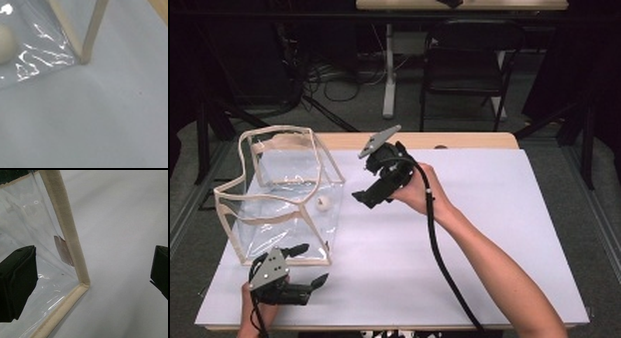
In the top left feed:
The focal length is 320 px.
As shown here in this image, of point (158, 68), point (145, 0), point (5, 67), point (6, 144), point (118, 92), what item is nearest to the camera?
point (6, 144)

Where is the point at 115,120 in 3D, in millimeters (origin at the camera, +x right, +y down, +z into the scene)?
(28, 36, 323)

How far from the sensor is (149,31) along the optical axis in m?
0.397

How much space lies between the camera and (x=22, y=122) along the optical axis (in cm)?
29.0

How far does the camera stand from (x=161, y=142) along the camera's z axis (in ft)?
1.074

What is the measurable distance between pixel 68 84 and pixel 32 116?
0.053 m

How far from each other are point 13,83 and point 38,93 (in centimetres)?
2.6

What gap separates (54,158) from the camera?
28.4 cm

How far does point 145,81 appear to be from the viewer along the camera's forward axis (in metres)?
0.357

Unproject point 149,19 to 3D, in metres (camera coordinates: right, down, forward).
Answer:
(0.076, -0.078, 0.406)

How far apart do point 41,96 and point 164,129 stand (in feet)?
0.410

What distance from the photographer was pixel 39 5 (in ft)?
1.198

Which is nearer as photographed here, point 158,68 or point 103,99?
point 103,99

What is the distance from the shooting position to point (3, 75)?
1.007 ft

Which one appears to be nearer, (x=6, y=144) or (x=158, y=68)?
(x=6, y=144)

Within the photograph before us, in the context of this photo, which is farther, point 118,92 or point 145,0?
point 145,0

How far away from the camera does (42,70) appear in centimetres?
32.4

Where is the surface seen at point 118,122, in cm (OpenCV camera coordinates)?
(3.1, 3.7, 32.3)

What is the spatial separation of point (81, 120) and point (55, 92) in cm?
3.8

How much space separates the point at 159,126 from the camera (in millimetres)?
335

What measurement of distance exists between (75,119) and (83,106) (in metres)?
0.017

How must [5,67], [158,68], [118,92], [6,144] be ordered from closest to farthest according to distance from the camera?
1. [6,144]
2. [5,67]
3. [118,92]
4. [158,68]

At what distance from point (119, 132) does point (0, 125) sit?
11.4 centimetres
